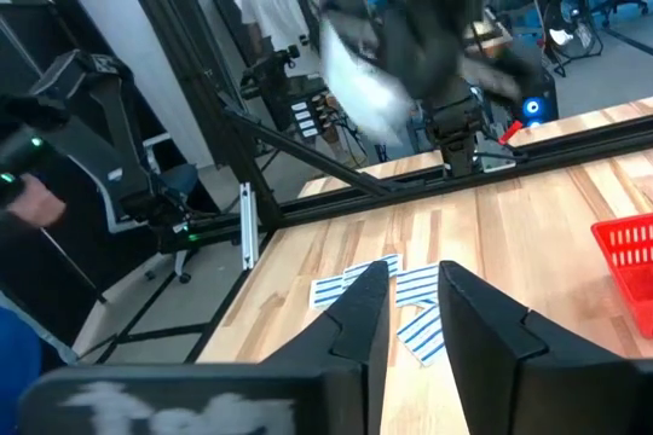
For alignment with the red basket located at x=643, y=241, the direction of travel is right.
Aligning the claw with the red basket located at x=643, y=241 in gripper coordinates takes 249 mm right and 106 mm down.
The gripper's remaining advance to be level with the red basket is 261 mm.
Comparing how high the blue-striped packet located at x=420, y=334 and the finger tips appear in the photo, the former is lower.
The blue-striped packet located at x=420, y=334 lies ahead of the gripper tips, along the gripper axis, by 257 mm.
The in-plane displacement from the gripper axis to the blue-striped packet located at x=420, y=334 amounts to 29 mm right and 214 mm down.
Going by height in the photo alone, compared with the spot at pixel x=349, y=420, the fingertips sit higher.
